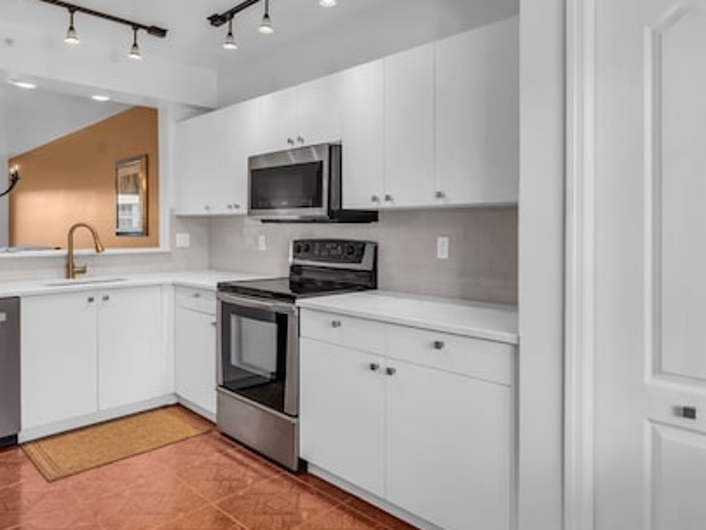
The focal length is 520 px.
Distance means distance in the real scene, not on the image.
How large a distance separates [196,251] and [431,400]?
295 cm

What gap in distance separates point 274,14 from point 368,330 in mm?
2014

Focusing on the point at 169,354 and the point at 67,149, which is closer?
the point at 169,354

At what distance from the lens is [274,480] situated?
2.67 metres

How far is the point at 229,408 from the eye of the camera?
10.2ft

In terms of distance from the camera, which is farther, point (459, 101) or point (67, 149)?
point (67, 149)

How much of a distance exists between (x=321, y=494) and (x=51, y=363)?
1831mm

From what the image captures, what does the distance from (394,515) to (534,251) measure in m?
1.33

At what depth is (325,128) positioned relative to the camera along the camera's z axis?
289cm

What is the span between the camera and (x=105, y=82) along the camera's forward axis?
137 inches

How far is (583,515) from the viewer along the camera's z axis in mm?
1660

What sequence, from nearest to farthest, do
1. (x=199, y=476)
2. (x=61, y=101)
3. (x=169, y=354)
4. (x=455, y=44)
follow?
(x=455, y=44), (x=199, y=476), (x=169, y=354), (x=61, y=101)

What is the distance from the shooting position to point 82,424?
332 cm

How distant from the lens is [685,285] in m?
1.46

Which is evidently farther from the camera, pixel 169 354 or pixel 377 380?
pixel 169 354

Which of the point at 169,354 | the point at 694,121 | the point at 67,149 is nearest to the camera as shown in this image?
the point at 694,121

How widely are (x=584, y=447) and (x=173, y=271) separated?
3.47 m

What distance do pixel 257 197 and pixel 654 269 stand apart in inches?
93.0

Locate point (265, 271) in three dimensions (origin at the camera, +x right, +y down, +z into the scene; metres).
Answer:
(-0.65, 0.04, 3.89)

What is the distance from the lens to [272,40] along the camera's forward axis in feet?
11.5

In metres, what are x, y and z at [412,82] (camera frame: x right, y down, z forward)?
(0.28, -0.86, 2.44)

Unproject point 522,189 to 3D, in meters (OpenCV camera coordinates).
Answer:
(0.57, -0.26, 1.76)

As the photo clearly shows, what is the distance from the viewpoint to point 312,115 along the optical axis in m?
2.97
